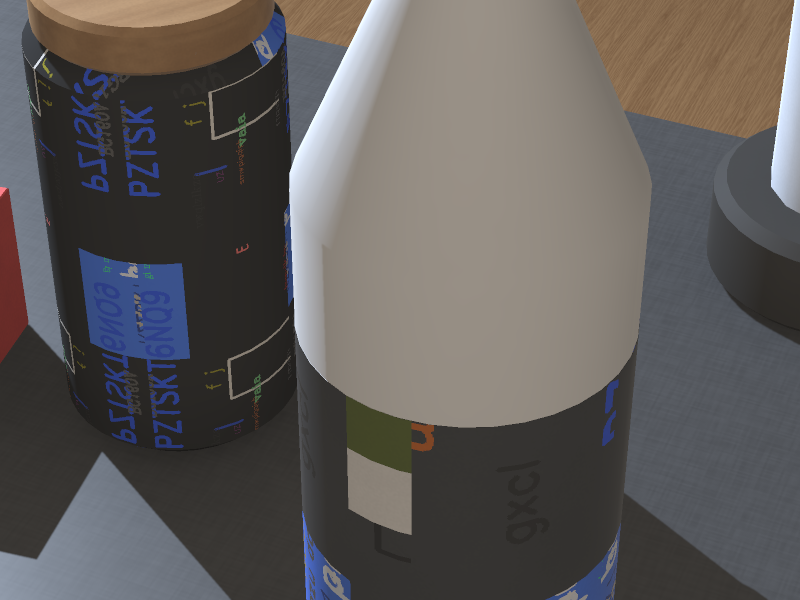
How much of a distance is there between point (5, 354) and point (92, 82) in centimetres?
15.1

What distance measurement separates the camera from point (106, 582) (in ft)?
1.909

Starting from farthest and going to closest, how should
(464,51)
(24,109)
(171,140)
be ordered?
1. (24,109)
2. (171,140)
3. (464,51)

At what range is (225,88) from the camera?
546mm

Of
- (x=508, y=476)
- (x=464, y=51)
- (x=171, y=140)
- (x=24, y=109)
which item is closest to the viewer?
(x=464, y=51)

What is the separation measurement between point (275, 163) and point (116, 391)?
3.52 inches

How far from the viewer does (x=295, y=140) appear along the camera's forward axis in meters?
0.765

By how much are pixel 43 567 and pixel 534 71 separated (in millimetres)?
273

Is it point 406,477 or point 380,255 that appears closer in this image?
point 380,255

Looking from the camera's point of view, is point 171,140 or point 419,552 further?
point 171,140

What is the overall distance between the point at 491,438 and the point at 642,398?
0.792 feet

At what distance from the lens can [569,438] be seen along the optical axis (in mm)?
421

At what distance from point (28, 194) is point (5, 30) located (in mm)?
122

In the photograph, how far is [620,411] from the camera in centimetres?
43.3

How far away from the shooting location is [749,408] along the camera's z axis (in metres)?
0.642

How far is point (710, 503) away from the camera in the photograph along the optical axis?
0.608 meters

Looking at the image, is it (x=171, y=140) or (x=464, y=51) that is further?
(x=171, y=140)

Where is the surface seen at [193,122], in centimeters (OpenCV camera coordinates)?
(-5.7, -4.9, 54.6)

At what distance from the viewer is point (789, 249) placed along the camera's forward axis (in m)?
0.655

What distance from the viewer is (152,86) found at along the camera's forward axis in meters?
0.540

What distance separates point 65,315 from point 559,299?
0.826 feet

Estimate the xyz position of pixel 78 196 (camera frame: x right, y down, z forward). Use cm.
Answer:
(-9.1, -2.9, 56.7)

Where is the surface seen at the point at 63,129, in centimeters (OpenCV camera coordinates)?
(-9.4, -4.7, 55.5)
